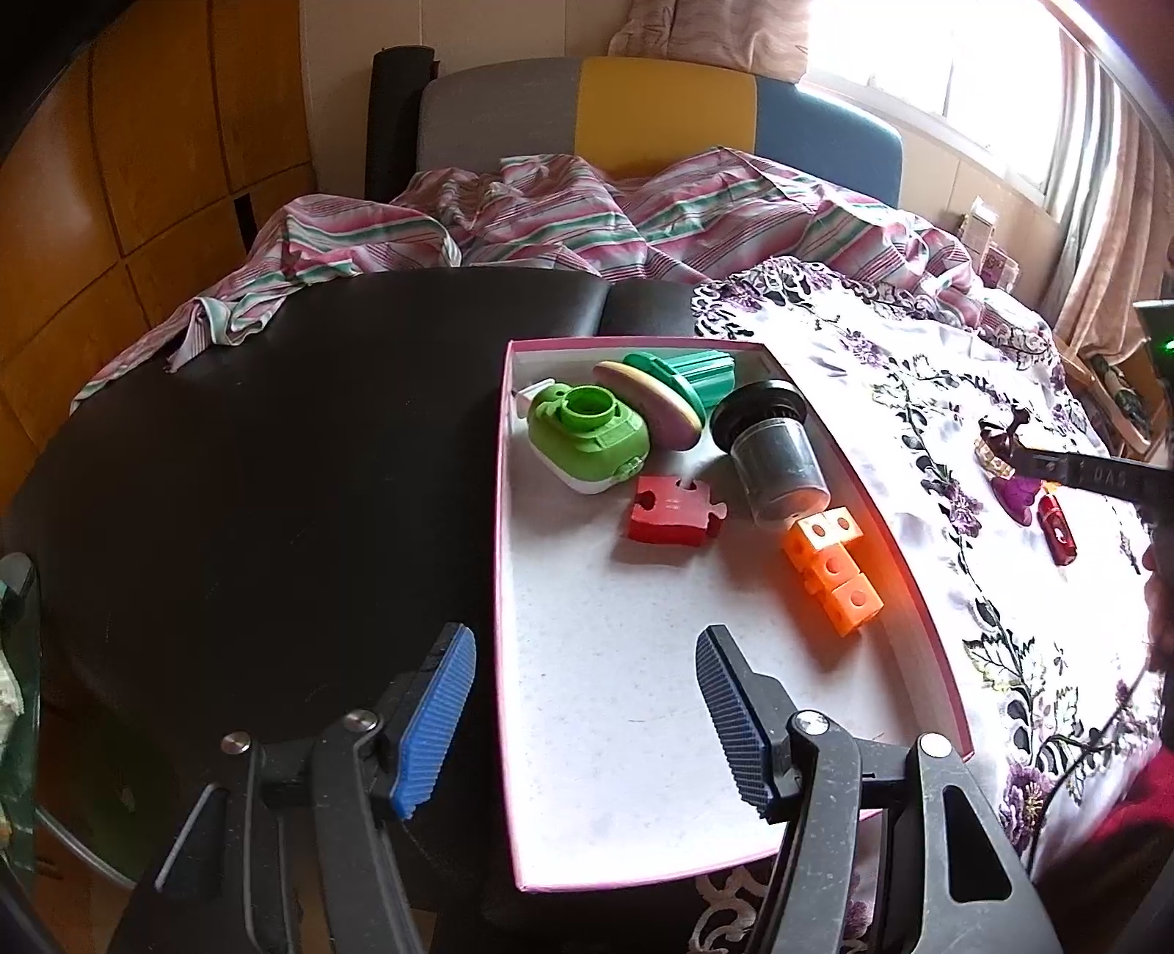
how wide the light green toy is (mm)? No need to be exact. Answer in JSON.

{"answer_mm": 47}

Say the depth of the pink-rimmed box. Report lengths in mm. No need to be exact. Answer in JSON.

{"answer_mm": 145}

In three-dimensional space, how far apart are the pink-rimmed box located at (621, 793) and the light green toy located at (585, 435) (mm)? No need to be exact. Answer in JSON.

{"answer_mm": 158}

